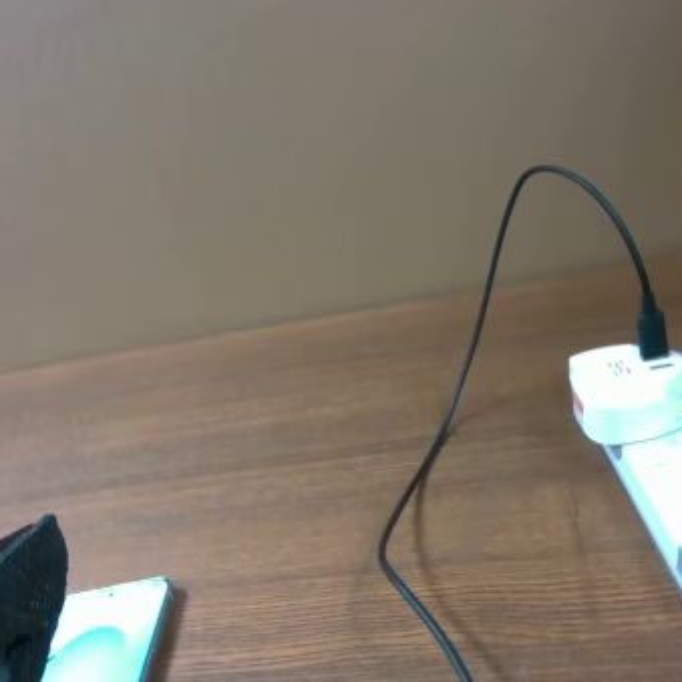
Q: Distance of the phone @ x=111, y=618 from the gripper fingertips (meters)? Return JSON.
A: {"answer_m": 0.306}
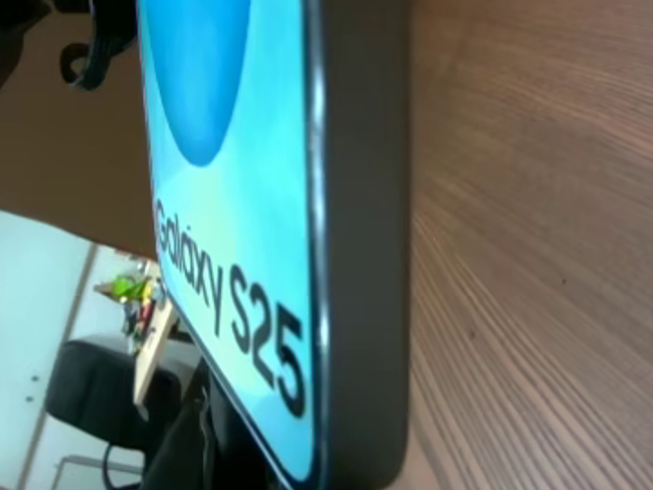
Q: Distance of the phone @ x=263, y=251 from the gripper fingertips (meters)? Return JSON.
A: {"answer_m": 0.055}
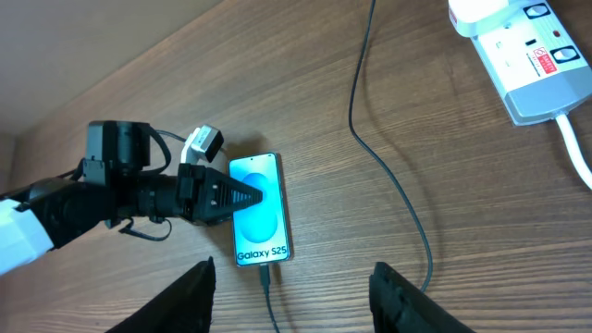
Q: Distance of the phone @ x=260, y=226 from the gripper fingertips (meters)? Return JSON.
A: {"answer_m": 0.301}
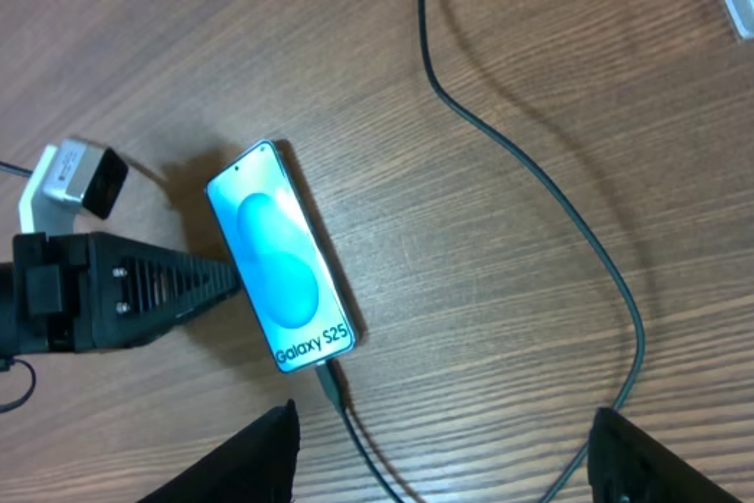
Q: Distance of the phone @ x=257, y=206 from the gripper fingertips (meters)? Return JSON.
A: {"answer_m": 0.255}
